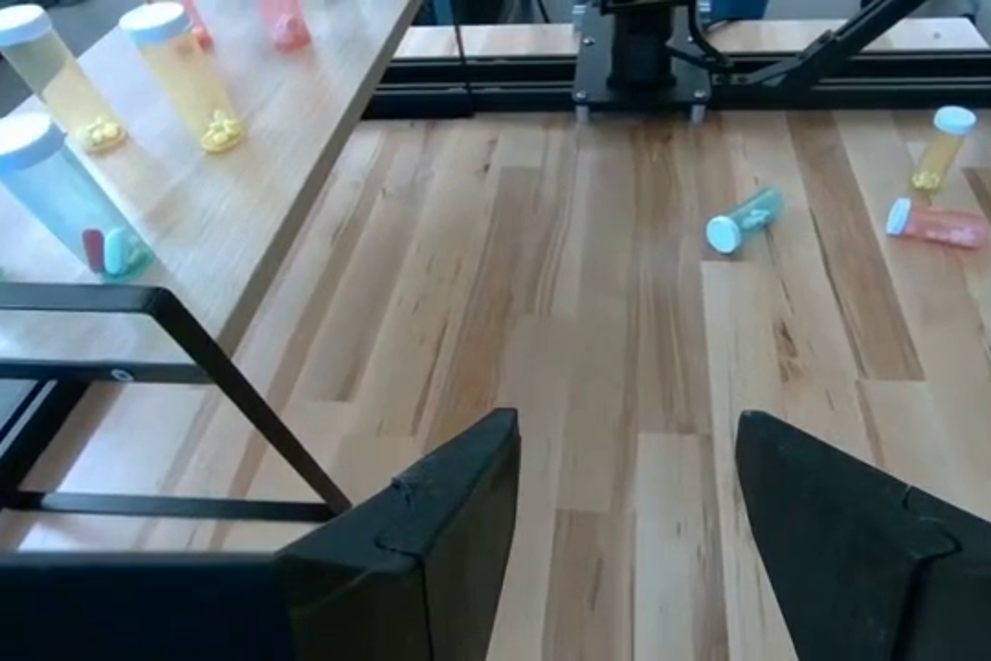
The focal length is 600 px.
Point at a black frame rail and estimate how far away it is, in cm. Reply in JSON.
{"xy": [65, 377], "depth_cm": 21.7}
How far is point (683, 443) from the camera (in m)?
0.337
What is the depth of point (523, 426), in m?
0.349
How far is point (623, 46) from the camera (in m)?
0.519
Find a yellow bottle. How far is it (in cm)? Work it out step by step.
Position in the image: (175, 67)
Edge pixels: (166, 89), (210, 59)
Size in pixels = √((210 - 166)² + (89 - 59)²) = 53 px
True size ≈ 2.4 cm
Distance = focal length × true size / size in pixels = 600 × 2.4 / 53 = 27.2 cm
